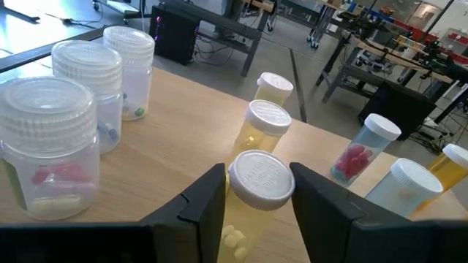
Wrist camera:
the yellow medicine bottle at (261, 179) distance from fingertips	18 mm
